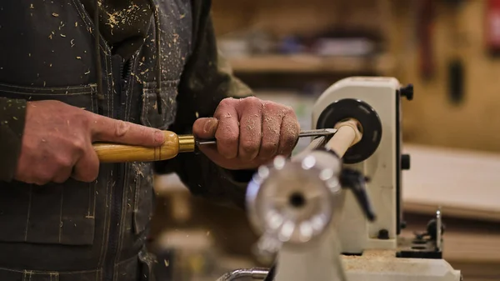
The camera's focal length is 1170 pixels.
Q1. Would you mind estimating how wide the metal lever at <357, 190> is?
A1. ~0.02 meters

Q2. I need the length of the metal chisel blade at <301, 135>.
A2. ~0.20 meters

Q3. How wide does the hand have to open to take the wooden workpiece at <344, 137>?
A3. ~0.03 meters

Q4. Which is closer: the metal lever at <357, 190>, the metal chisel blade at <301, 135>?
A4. the metal lever

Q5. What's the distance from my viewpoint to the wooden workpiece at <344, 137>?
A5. ~1.55 meters

